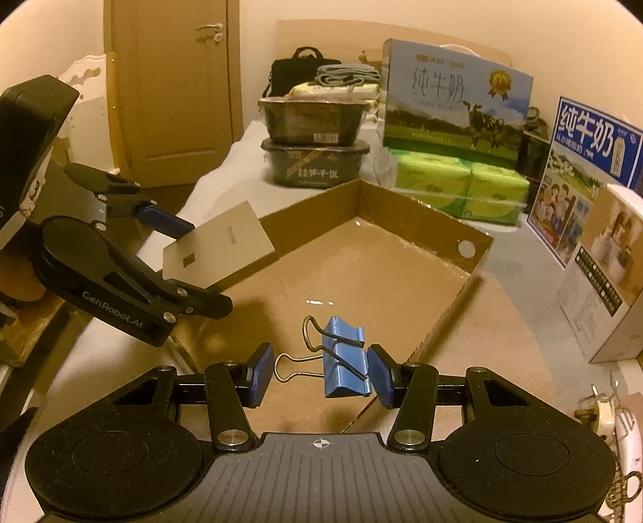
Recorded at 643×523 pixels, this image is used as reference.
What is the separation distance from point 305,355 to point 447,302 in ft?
0.57

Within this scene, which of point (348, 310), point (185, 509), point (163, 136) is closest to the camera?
point (185, 509)

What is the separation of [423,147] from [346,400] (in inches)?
17.21

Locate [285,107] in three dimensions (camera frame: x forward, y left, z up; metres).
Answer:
(0.455, 0.062, 0.294)

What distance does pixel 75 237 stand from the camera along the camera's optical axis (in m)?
0.11

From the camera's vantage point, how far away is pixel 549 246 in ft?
1.42

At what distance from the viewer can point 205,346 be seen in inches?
10.50

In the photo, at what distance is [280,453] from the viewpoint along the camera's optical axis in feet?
0.17

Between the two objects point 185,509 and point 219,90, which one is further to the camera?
point 219,90

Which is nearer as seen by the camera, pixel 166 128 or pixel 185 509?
pixel 185 509

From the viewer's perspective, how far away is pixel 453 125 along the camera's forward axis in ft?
1.43

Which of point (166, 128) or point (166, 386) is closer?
point (166, 386)

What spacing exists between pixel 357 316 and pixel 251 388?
22.1cm

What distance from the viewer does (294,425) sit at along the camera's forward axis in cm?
21.4

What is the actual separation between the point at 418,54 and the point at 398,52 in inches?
1.28

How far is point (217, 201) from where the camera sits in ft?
1.66

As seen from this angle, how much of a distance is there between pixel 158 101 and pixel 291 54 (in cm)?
85.8

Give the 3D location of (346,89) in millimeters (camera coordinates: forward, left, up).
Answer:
(968, -92, 707)

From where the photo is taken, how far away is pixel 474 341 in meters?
0.28

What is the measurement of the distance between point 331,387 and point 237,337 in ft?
0.56

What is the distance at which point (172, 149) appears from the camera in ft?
5.25

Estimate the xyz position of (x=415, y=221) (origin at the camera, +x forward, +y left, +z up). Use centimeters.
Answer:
(39.2, -12.8, 7.7)

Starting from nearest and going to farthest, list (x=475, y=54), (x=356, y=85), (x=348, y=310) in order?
(x=348, y=310)
(x=356, y=85)
(x=475, y=54)
